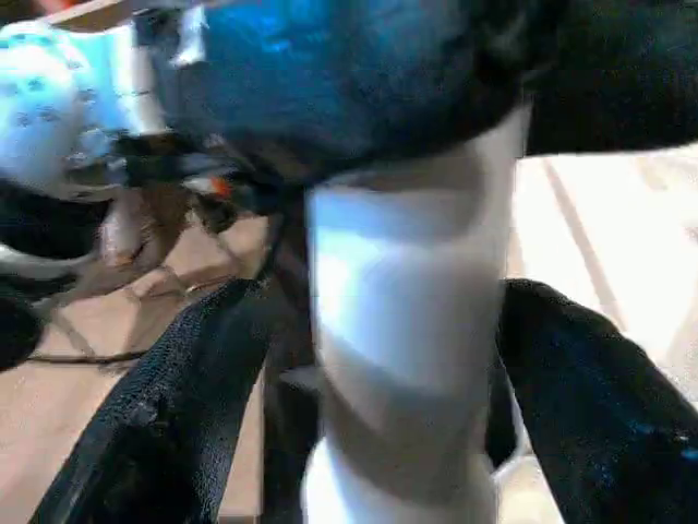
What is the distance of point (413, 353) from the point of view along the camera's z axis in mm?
80

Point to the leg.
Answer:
(404,337)
